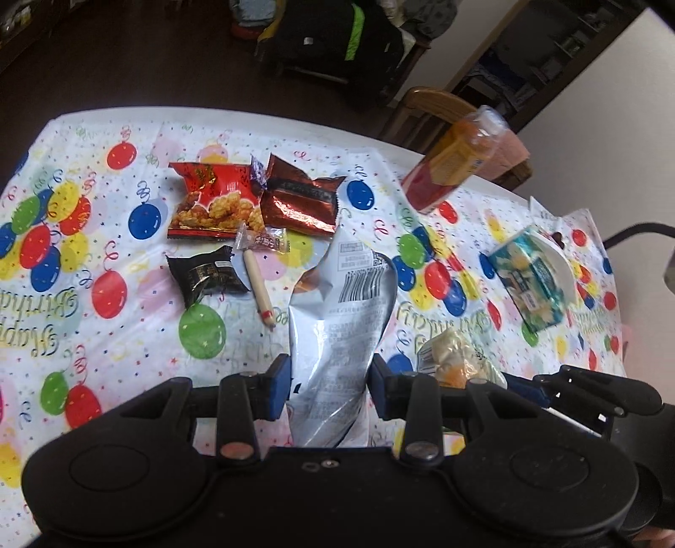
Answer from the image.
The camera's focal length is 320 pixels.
**which of the silver packet seen at (341, 329) and the party tablecloth seen at (127, 345) does the camera see from farther away
Answer in a sentence.**
I'd go with the party tablecloth.

**Let me know the depth of the spot at (225, 140). Answer in a sentence.**
It's roughly 372mm from the lens.

**Is the spot at (410, 40) farther from the camera than the spot at (89, 332), or is it the other way around? Answer in a sentence.**
The spot at (410, 40) is the farther one.

**Tell me the depth offset from the spot at (582, 407) to the spot at (308, 69). Tell me briefly.**
by 1379mm

**Tell me the distance between the camera and the spot at (321, 329). Tell me briefly.**
159mm, roughly.

